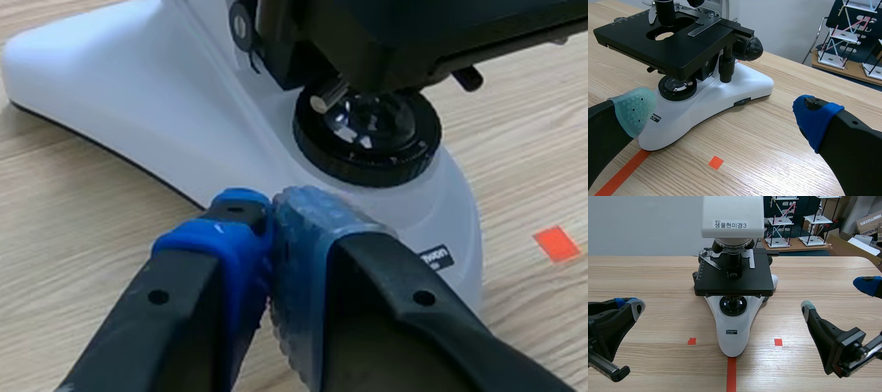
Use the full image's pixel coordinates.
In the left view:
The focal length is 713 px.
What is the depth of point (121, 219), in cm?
37.7
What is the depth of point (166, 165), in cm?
36.3
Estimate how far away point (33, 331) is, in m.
0.33
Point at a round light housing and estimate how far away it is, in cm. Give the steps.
Position in the image: (370, 136)
Edges: (294, 138), (438, 140)
Apparent size = √((438 - 294)² + (140 - 138)²) = 144 px
Real size ≈ 6.2 cm
Distance from the camera = focal length · real size / apparent size = 713 · 6.2 / 144 = 30.7 cm
